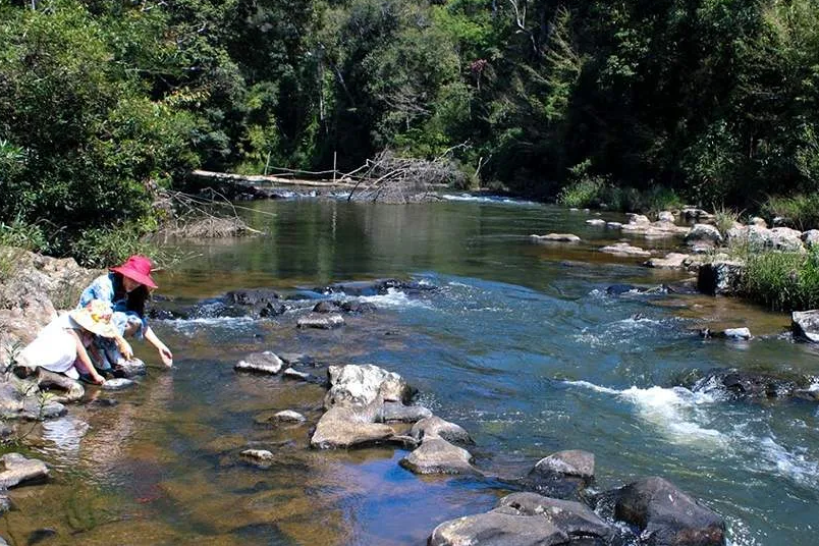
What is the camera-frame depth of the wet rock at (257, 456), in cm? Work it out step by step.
Opposite edges: (238, 453), (275, 458)
True size across the view ≈ 31.3 cm
Size in the image = √((275 − 238)² + (458 − 453)²) = 37 px
Focal length ≈ 850 px
Distance = focal length × true size ÷ size in the image = 850 × 31.3 ÷ 37 = 719.1 cm
